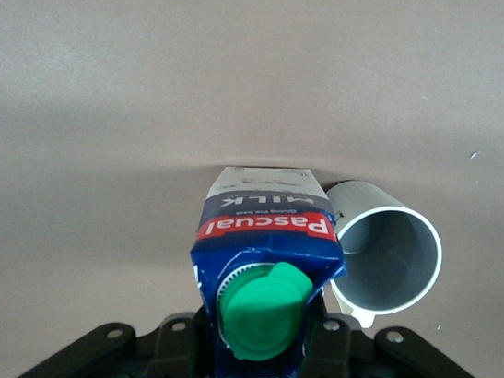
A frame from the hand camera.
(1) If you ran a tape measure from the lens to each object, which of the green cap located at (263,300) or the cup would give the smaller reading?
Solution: the green cap
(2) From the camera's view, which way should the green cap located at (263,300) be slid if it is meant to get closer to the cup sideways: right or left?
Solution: right
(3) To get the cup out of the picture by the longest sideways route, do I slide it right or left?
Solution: left
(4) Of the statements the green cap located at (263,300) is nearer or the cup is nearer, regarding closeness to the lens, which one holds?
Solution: the green cap is nearer
